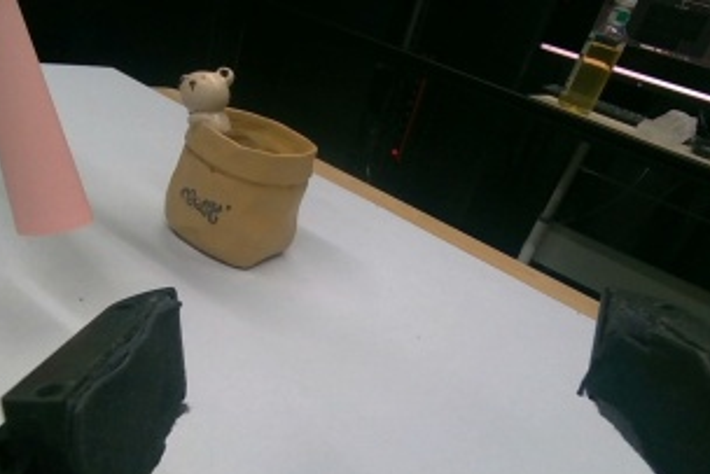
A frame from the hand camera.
| the tan sack-shaped pot span across (cm) | 7.5 |
| depth at the tan sack-shaped pot (cm) | 28.2 |
